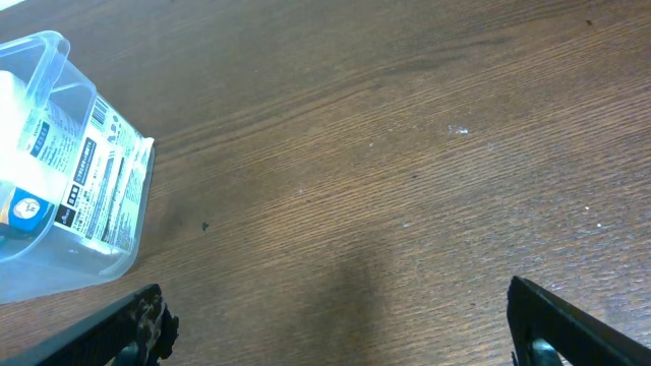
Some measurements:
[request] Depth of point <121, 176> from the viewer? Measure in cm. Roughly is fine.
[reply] 22 centimeters.
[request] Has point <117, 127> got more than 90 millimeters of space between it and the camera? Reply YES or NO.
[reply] YES.
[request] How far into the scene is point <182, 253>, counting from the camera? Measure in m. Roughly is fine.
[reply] 0.22 meters.
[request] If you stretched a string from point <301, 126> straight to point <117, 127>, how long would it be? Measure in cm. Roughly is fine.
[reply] 12 centimeters.
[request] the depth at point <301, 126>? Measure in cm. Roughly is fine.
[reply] 24 centimeters.
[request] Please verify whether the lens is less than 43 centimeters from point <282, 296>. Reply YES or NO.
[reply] YES.
